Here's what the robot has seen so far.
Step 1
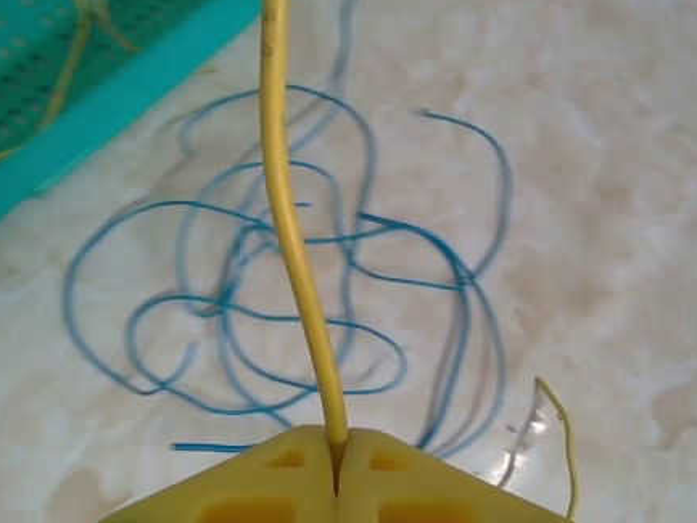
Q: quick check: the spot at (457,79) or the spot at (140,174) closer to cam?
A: spot at (140,174)
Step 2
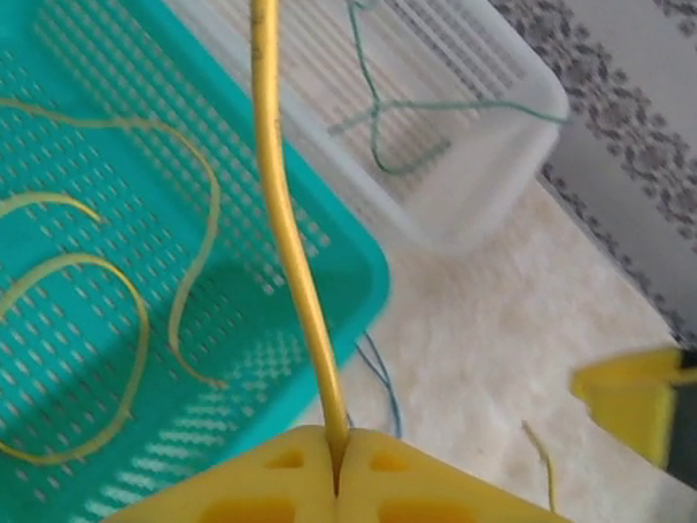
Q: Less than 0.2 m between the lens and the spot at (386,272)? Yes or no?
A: No.
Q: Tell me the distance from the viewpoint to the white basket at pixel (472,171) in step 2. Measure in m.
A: 0.544
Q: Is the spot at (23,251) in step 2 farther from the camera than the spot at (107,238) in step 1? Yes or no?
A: Yes.
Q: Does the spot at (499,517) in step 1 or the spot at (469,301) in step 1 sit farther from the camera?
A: spot at (469,301) in step 1
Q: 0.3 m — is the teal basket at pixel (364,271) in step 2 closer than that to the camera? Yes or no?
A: No.
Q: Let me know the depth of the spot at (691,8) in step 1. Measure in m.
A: 0.439
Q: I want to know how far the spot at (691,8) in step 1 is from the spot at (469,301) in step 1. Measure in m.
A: 0.285
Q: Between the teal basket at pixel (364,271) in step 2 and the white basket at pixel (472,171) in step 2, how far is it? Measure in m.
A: 0.204
